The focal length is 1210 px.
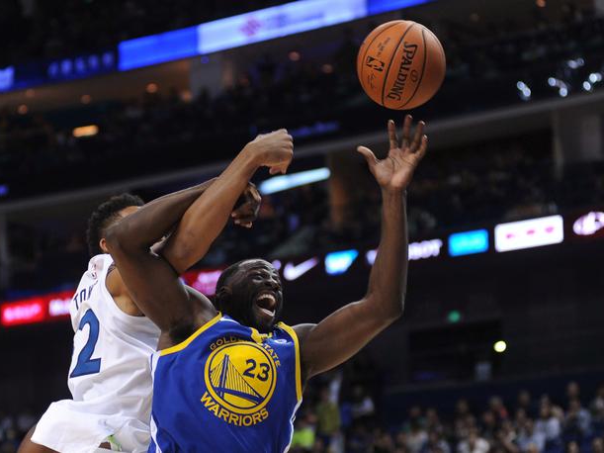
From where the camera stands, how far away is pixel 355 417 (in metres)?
21.6

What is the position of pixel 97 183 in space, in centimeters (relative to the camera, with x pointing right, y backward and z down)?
(-511, -3024, -107)

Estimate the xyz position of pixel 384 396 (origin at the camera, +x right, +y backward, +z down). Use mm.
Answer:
(1569, -23139, 3241)

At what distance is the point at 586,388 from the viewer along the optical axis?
2107cm

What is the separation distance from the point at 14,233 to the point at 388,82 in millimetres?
28951

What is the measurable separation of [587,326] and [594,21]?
19.7 ft

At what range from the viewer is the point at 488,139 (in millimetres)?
27917

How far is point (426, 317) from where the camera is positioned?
24.8 meters

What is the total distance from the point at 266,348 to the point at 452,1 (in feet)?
81.5

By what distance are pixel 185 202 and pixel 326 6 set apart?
25.7 m

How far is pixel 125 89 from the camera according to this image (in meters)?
34.6

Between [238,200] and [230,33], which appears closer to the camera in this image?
[238,200]

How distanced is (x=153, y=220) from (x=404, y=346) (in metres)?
21.2

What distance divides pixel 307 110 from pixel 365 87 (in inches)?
854

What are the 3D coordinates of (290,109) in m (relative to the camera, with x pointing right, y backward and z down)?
(-0.27, -27.36, -2.65)

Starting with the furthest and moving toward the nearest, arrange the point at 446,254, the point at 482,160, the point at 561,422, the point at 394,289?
the point at 482,160 > the point at 446,254 > the point at 561,422 > the point at 394,289

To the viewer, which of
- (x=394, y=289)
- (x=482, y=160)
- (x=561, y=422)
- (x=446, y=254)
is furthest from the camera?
(x=482, y=160)

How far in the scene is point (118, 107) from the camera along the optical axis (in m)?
33.6

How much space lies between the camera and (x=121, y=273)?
13.6 ft

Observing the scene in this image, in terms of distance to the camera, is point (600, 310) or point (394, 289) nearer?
point (394, 289)

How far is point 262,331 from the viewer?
4.34 metres

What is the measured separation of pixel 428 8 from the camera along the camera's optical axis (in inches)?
1113
